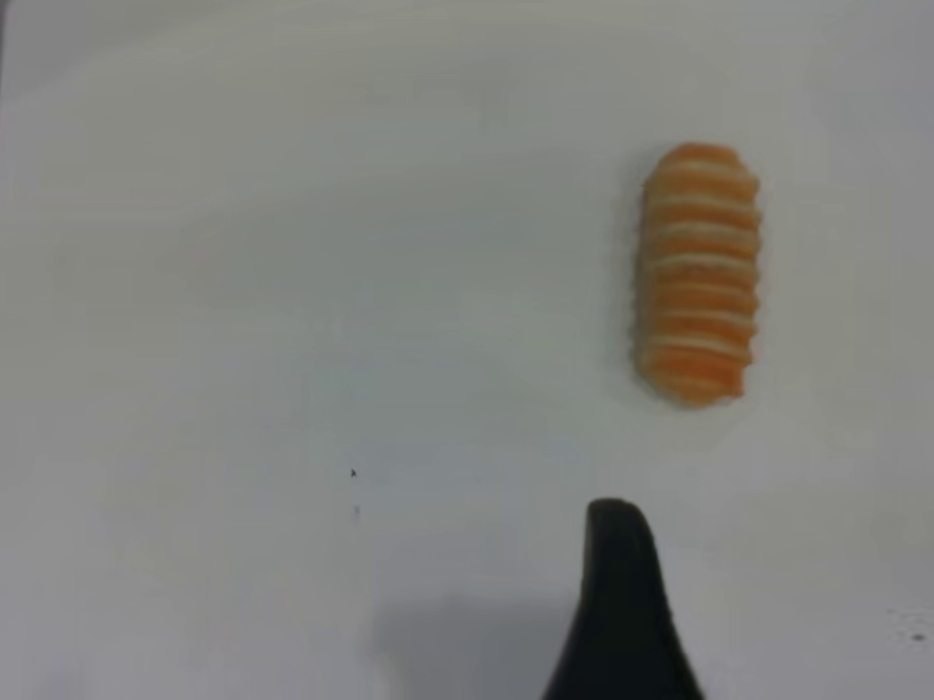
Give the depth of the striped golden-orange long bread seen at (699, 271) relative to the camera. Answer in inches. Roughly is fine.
18 in.

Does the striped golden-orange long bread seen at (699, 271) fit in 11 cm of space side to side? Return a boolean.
True

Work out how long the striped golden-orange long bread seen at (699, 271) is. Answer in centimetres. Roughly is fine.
15 cm or so.

